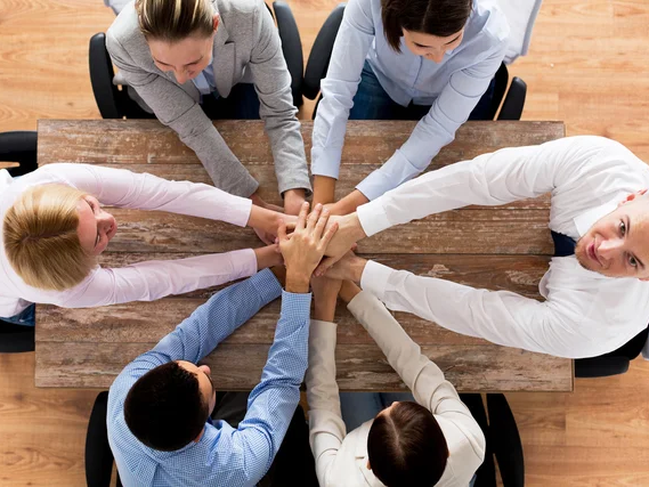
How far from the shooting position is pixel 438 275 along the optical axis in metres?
1.82

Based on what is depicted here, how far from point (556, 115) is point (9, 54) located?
105 inches

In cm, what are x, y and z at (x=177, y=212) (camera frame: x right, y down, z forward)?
(-48, -10, 180)

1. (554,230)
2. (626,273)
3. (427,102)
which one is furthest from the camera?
(427,102)

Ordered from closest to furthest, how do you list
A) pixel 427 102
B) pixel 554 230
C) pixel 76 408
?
pixel 554 230 < pixel 427 102 < pixel 76 408

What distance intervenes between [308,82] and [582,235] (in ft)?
3.62

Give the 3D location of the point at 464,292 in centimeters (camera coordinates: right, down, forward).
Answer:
(43, 15, 170)

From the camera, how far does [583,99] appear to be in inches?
107

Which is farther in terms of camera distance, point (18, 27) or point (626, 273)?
point (18, 27)

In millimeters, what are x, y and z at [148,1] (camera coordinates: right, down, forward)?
(-459, -632, 1448)

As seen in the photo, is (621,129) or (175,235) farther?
(621,129)

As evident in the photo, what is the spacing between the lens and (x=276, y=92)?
1863mm

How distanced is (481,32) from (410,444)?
120cm

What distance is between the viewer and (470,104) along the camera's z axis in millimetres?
1812

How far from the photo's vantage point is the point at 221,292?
1.77 meters

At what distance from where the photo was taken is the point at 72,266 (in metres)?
1.51

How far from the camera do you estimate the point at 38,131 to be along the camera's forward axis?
6.16ft

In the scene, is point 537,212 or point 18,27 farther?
point 18,27

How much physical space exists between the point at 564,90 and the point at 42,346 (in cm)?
251

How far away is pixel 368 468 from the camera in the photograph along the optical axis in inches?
62.7

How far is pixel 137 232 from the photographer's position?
1.82 meters

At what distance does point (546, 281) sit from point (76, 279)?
1.41 meters

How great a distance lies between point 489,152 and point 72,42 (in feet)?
6.86
